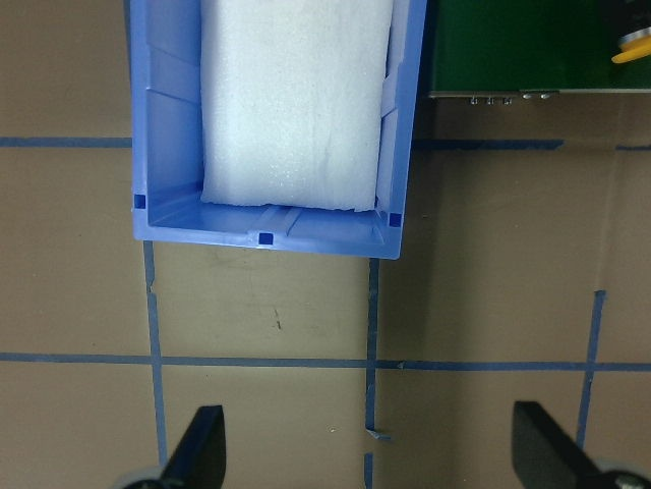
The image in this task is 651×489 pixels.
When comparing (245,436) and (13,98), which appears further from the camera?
(245,436)

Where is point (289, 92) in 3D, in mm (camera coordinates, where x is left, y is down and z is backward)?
(36, -141, -432)

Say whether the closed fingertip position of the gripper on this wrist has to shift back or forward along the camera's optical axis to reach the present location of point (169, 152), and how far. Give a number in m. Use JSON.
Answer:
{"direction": "forward", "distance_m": 0.224}

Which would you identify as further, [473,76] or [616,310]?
[616,310]

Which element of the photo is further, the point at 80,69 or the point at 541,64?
the point at 80,69

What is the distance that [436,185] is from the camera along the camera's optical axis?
1.570 ft

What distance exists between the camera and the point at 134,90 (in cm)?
33.7

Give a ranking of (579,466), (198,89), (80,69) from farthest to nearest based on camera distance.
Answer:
1. (80,69)
2. (198,89)
3. (579,466)

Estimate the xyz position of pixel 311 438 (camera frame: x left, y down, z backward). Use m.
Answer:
(0.019, 0.221, -0.543)

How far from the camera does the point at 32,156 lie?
481 millimetres

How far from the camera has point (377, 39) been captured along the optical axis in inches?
16.61

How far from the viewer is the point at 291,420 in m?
0.54

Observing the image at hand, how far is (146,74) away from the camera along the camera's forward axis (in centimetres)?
33.6

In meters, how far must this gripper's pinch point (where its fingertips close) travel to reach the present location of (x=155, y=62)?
0.30

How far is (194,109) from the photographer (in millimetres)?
428

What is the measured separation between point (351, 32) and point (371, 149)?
0.10 meters

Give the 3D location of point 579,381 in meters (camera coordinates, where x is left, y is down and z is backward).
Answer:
(-0.277, 0.149, -0.521)

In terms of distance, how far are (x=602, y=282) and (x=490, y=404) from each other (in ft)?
0.59

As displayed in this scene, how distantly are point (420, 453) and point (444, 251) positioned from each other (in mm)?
240

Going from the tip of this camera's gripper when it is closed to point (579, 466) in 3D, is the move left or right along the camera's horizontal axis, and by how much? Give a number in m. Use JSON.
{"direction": "right", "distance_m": 0.046}

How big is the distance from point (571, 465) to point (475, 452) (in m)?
0.48

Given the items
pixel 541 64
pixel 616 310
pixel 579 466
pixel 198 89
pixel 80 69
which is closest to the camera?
pixel 579 466

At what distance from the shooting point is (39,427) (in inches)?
21.61

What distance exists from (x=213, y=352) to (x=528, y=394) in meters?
0.35

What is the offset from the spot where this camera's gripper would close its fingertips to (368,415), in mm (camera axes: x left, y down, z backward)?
(-33, 134, -375)

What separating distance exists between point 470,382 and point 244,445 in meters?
0.27

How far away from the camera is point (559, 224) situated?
484 millimetres
